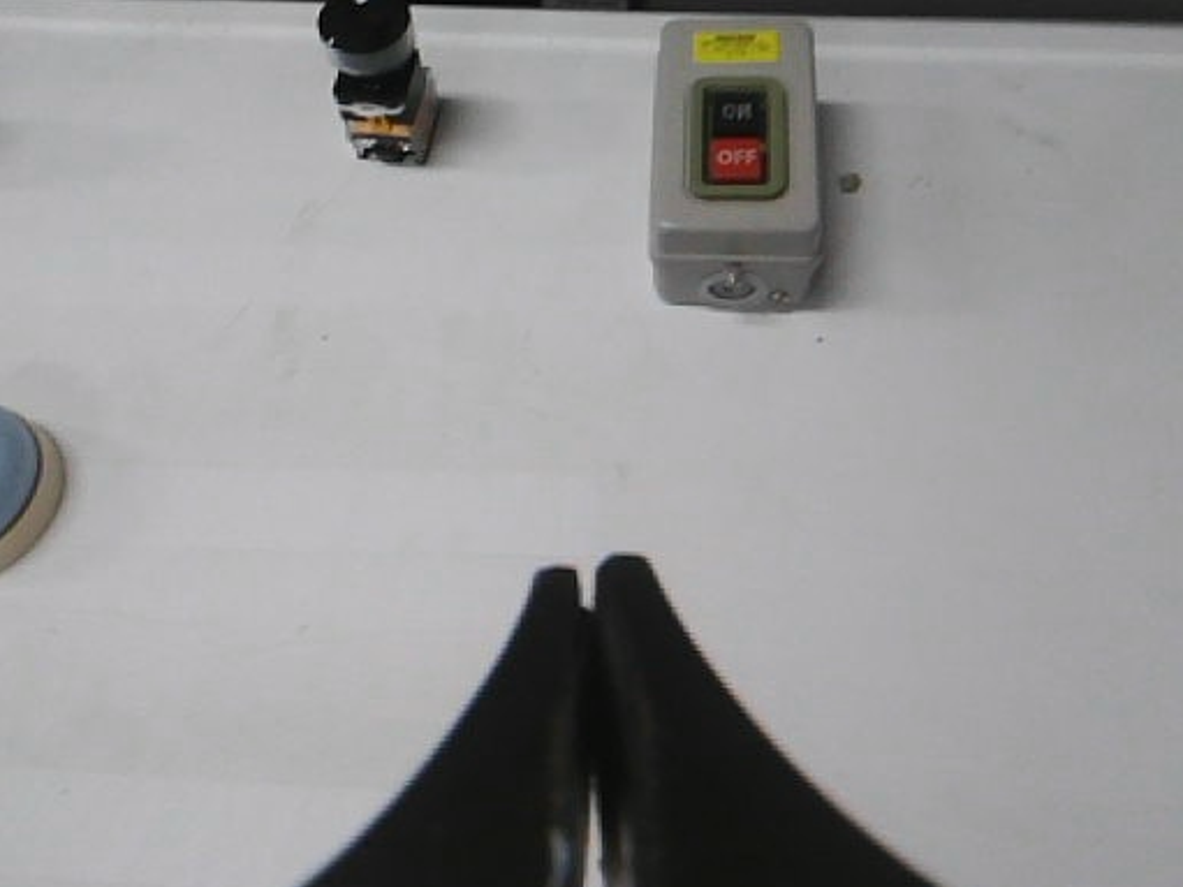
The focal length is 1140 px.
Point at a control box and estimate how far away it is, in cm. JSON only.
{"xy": [737, 202], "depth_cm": 38.3}
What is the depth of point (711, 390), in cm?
40.3
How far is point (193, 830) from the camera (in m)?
0.34
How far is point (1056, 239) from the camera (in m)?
0.43
